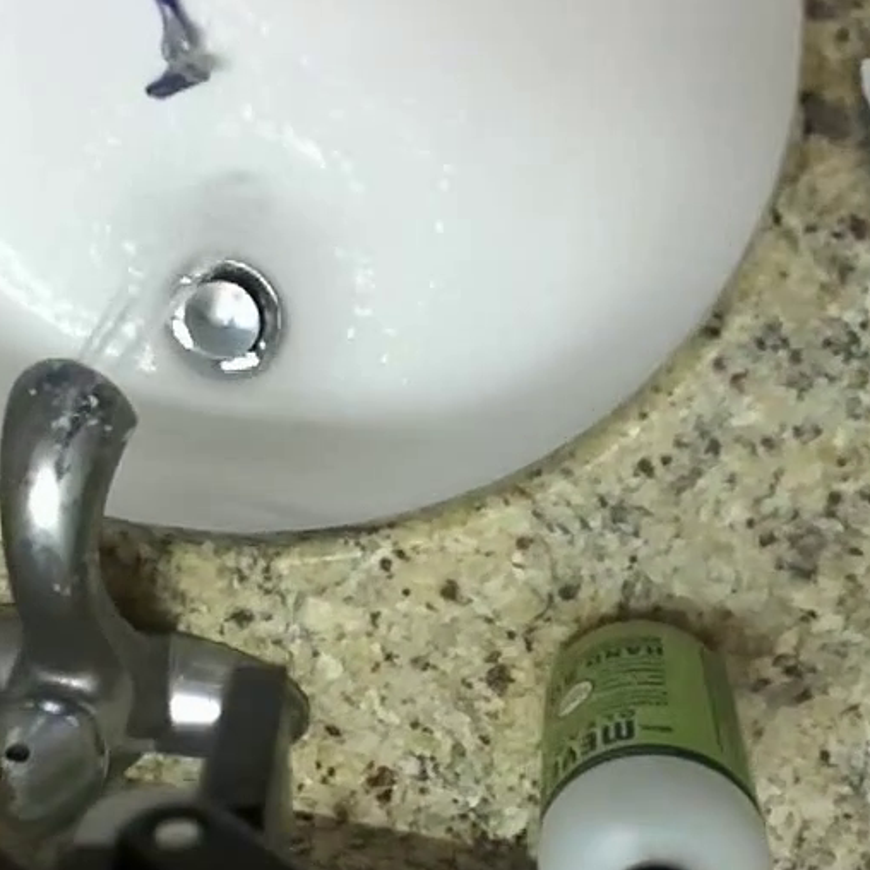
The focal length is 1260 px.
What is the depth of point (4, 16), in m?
0.51
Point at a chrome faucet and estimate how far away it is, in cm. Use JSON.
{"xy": [52, 509], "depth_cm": 39.0}
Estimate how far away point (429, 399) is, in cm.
55.8
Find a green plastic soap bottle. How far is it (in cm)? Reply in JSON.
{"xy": [649, 778], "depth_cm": 35.5}
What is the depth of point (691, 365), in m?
0.42
